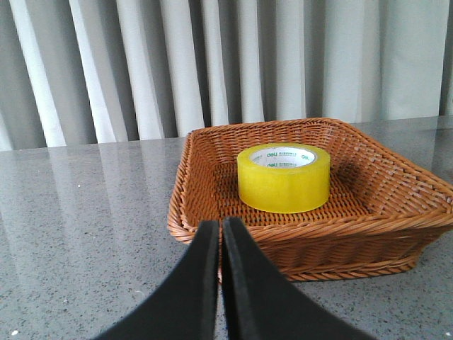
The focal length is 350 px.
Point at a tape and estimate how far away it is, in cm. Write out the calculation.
Location: (284, 177)
Edge pixels: (238, 178), (329, 178)
Size in the image = 329 - 238 = 91 px
Physical size ≈ 10.7 cm
Distance from the camera = focal length * physical size / size in the image = 350 * 10.7 / 91 = 41.2 cm
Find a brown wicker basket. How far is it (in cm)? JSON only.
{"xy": [387, 208], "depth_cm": 36.4}
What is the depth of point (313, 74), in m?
0.776
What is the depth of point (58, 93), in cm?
74.9
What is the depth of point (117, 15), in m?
0.745
